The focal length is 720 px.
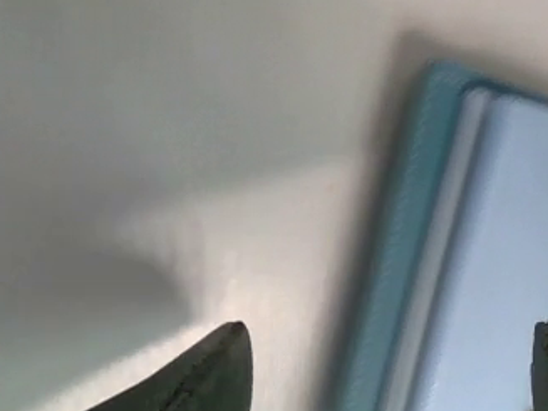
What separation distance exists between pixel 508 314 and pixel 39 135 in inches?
5.26

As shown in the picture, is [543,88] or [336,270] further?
[543,88]

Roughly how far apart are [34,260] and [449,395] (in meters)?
0.114

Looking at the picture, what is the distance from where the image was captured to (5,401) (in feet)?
0.462

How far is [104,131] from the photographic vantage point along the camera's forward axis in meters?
0.138

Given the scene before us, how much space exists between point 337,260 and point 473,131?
47 millimetres

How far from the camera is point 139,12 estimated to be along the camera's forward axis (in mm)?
136

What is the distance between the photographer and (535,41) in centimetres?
19.9

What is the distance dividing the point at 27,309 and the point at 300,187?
0.203ft

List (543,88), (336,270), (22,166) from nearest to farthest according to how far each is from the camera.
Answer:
1. (22,166)
2. (336,270)
3. (543,88)

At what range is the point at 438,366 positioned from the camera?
0.609 feet

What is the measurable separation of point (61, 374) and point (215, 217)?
1.69 inches

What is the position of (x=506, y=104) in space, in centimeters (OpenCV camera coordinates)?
(5.9, -2.6, 17.8)

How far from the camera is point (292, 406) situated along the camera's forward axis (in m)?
0.183

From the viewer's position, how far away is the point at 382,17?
0.547 feet

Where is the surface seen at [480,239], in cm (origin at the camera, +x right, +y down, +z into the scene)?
(5.4, 0.9, 18.4)

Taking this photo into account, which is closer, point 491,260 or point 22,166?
point 22,166

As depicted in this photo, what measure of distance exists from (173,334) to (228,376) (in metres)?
0.032

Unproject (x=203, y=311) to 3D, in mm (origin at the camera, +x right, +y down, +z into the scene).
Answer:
(-15, 23, 160)

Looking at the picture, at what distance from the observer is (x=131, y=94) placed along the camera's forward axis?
0.457 feet

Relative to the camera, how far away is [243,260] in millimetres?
163

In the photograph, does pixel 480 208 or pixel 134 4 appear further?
pixel 480 208

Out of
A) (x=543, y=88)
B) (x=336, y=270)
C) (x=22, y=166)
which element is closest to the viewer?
(x=22, y=166)
